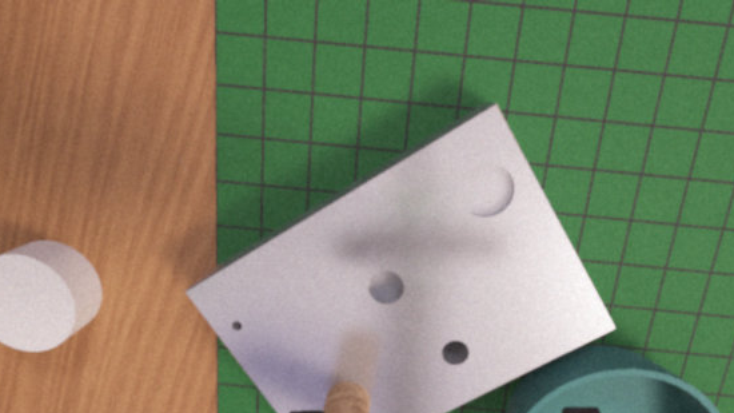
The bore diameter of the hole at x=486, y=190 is 21 millimeters.
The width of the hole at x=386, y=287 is 15 millimeters.
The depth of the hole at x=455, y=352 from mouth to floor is 18 millimeters.
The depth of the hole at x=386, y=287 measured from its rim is 10 millimeters.
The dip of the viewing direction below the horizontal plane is 77 deg.
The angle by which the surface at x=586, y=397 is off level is 0 deg.
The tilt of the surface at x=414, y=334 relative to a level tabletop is 0 deg.
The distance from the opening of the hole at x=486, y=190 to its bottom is 3 millimeters.
